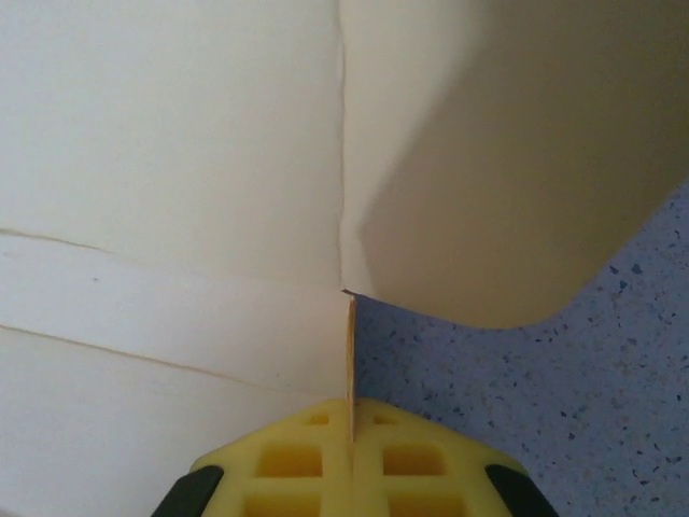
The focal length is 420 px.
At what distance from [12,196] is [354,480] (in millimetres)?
204

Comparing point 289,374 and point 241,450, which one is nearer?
point 241,450

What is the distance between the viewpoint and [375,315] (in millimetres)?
177

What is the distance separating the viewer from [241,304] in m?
0.180

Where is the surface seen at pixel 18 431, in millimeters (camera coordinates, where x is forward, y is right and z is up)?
(177, -139, -71)

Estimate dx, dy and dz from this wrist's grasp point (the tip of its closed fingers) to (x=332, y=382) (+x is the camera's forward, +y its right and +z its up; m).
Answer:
(0.077, -0.007, -0.014)

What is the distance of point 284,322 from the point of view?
0.580 feet

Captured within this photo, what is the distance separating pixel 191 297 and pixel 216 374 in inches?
1.36

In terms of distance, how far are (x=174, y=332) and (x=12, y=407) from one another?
0.252 ft

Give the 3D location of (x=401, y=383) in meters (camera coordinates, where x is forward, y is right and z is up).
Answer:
(0.170, 0.022, -0.049)

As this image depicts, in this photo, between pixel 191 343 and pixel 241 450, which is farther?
pixel 191 343

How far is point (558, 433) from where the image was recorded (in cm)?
16.2

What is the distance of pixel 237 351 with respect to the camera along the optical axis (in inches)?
6.92

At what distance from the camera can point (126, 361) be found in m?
0.179

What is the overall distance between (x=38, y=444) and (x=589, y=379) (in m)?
0.228

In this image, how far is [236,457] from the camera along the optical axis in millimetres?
68

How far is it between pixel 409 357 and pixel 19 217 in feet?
0.599

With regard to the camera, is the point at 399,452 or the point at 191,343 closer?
the point at 399,452

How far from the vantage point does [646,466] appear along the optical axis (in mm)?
157

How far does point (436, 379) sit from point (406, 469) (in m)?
0.100

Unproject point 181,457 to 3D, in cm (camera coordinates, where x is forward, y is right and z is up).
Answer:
(17.0, -6.7, -7.9)

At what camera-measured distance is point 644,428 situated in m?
0.160

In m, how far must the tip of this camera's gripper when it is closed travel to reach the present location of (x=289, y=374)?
0.084

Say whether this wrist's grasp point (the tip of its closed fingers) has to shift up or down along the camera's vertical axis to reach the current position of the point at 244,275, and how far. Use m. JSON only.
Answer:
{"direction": "up", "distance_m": 0.029}

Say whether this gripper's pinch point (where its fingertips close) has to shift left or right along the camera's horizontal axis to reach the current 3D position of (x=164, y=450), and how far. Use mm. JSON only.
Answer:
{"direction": "left", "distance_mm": 76}
